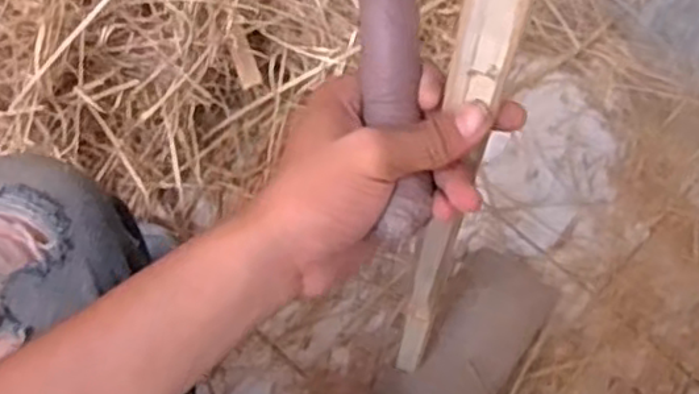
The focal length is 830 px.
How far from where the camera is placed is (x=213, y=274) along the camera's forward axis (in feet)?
1.239

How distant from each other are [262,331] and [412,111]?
57.0cm

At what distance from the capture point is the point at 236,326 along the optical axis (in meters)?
0.392

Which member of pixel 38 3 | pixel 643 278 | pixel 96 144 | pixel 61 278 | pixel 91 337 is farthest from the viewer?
pixel 643 278

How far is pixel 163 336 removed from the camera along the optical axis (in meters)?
0.376

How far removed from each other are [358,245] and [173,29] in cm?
49.4

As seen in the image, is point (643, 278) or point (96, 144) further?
point (643, 278)

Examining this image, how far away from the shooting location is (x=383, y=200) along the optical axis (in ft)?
1.241

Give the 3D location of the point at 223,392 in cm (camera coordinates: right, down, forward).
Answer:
(-13.9, 21.4, 90.8)

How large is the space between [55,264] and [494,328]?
55.4 cm

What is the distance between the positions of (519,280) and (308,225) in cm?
57.1

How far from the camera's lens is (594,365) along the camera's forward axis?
3.026 feet

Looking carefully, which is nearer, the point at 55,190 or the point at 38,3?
the point at 55,190

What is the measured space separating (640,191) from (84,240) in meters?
0.761

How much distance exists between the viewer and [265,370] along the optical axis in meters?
0.915

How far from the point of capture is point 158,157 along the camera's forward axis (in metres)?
0.907

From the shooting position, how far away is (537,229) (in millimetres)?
993

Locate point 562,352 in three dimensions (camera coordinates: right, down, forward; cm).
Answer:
(23.3, 17.0, 91.8)

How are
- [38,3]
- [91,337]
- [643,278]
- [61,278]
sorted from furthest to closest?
[643,278], [38,3], [61,278], [91,337]

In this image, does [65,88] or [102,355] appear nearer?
[102,355]

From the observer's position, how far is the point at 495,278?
0.903 m

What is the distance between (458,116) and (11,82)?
52.8 centimetres

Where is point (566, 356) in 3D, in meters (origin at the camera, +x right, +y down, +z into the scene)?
(0.236, 0.174, 0.914)
